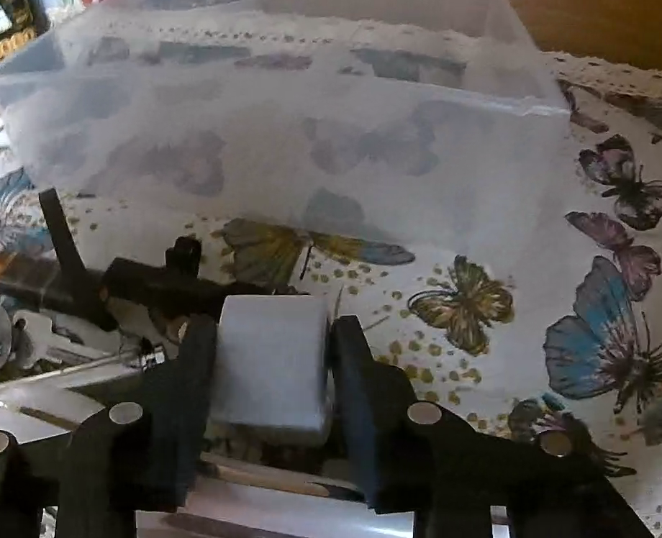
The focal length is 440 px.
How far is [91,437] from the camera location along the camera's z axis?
67 mm

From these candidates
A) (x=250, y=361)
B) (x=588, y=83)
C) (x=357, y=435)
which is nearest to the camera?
(x=357, y=435)

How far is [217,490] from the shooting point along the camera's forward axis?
8.8 cm

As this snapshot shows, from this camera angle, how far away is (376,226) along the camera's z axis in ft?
0.578

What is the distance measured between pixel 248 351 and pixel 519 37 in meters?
0.162

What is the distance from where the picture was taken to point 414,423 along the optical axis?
8.1 centimetres

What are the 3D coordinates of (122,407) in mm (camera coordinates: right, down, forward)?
(-39, 28, 76)

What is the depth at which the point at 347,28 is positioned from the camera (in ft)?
0.850

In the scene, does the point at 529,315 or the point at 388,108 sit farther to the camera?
the point at 529,315

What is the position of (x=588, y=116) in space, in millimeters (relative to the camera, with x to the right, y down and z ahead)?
(179, -96, 253)

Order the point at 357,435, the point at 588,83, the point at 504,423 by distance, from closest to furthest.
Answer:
the point at 357,435, the point at 504,423, the point at 588,83

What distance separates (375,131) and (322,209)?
0.146 ft

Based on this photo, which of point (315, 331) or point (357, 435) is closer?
point (357, 435)

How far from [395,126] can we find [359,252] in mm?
56

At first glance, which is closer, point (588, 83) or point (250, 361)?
point (250, 361)

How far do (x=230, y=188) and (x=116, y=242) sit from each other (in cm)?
5.7

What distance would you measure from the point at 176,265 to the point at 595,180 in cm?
21.3

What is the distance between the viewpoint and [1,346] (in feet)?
0.454

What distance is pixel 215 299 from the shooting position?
5.75 inches

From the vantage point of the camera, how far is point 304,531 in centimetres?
8.8

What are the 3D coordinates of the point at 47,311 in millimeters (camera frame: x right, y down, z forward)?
(-113, 20, 153)

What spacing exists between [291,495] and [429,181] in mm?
111

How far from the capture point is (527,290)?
0.164 m
